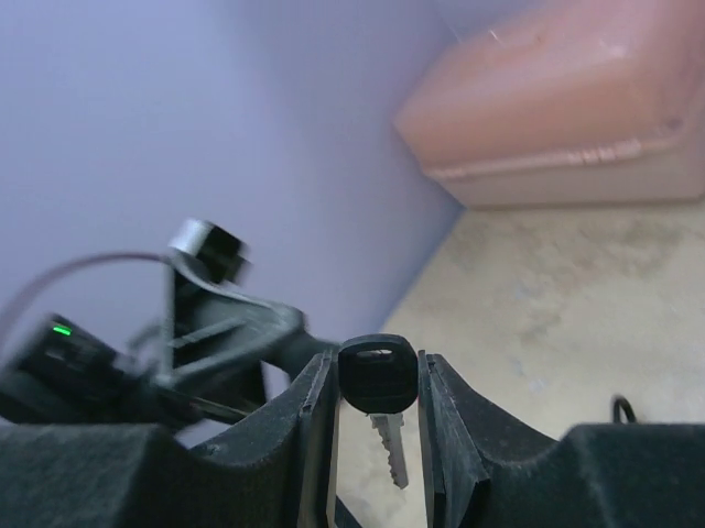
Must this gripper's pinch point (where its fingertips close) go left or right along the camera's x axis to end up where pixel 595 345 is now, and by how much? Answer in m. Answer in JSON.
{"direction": "right", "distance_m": 0.251}

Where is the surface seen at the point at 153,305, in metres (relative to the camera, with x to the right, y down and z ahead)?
(-0.271, 0.057, 0.673)

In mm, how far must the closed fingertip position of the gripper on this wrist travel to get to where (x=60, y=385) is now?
255

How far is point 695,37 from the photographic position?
442 mm

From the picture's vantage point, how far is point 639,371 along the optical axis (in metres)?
0.440

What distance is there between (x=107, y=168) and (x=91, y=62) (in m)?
0.128

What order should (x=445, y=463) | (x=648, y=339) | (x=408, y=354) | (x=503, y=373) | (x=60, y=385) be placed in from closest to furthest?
(x=445, y=463)
(x=408, y=354)
(x=60, y=385)
(x=648, y=339)
(x=503, y=373)

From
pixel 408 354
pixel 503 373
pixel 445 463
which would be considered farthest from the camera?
pixel 503 373

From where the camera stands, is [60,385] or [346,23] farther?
[346,23]

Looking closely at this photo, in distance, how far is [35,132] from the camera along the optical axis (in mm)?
589

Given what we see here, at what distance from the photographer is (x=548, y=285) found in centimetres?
59.4

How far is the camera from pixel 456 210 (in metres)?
0.867

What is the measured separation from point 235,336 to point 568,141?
0.450 meters

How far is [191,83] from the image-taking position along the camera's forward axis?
658mm

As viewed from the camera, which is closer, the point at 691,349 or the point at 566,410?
the point at 691,349

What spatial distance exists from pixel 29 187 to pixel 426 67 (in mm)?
604

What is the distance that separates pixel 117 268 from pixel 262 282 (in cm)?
19.4

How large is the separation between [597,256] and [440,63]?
1.315 ft

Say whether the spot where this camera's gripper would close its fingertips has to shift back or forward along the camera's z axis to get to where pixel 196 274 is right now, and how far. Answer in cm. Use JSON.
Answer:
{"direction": "forward", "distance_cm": 16.0}

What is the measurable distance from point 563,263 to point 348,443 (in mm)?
388

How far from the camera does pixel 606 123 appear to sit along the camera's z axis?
18.91 inches

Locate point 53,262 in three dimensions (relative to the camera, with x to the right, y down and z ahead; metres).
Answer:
(-0.370, -0.002, 0.617)

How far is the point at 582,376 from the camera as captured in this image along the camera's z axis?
1.577 ft

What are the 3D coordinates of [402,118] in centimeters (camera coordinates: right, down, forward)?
(7.7, -22.2, 72.8)

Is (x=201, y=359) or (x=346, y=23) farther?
(x=346, y=23)

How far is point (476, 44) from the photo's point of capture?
0.697 m

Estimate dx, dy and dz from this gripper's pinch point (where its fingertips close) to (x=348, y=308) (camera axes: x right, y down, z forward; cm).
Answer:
(-1.4, 4.6, 65.4)
